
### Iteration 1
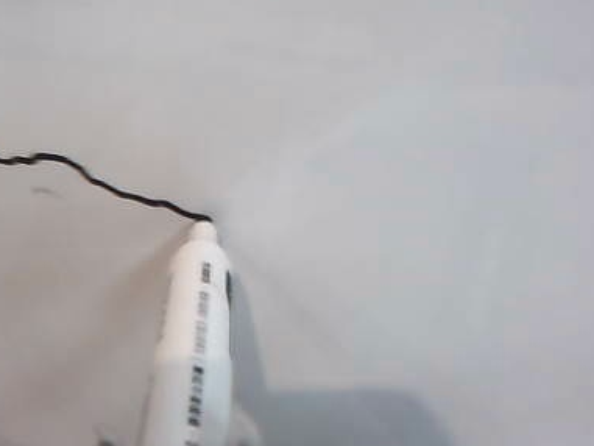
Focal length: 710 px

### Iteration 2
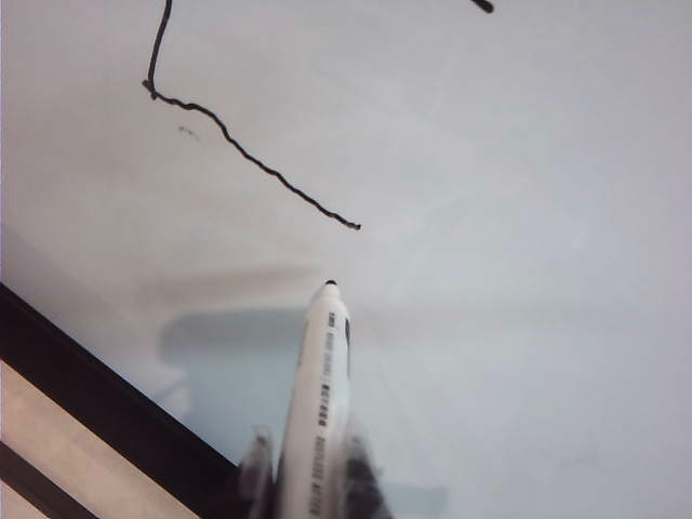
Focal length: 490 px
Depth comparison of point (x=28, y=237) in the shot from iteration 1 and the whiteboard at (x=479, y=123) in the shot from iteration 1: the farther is point (x=28, y=237) in the shot from iteration 1.
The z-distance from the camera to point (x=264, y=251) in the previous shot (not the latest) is 18.1cm.
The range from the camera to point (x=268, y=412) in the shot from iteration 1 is 21.4cm.
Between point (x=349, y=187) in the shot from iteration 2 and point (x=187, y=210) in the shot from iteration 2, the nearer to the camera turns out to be point (x=349, y=187) in the shot from iteration 2.
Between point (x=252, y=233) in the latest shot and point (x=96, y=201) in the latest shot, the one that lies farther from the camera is point (x=96, y=201) in the latest shot.
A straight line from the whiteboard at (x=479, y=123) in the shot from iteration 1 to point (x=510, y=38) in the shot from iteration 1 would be 1.8cm long.
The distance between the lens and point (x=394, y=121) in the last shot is 15.5cm.
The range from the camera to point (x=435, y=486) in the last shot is 23.2cm.
